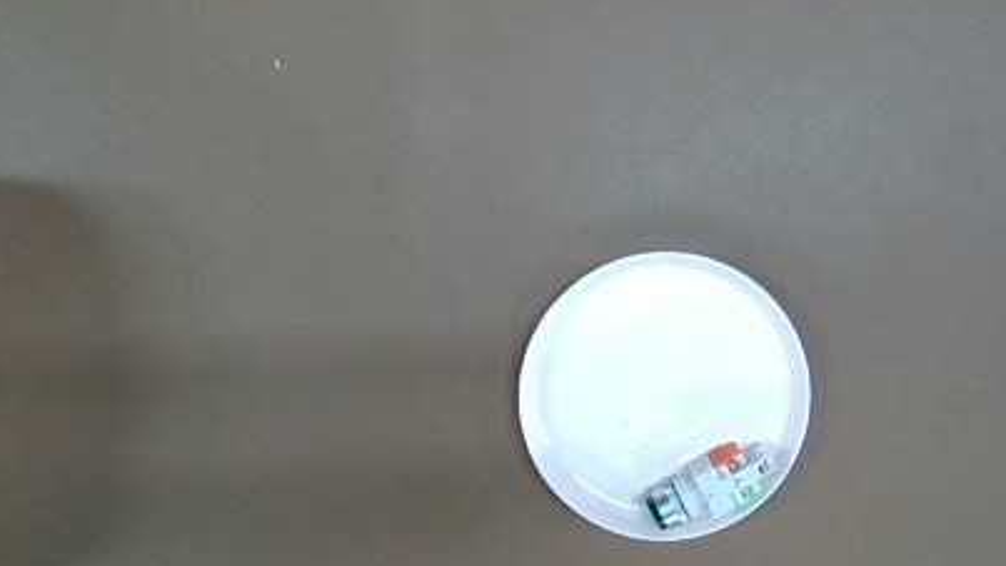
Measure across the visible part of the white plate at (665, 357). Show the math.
True size ≈ 18.5 cm
Edges: (520, 396), (810, 396)
Size in the image = 810 - 520 = 290 px
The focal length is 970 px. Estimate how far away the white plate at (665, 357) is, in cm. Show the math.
Distance = focal length · true size / size in the image = 970 · 18.5 / 290 = 61.9 cm
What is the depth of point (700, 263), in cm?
61.1
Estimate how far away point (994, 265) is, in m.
0.625
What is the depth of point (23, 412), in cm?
62.3
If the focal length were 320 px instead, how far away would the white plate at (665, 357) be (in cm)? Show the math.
Distance = focal length · true size / size in the image = 320 · 18.5 / 290 = 20.4 cm
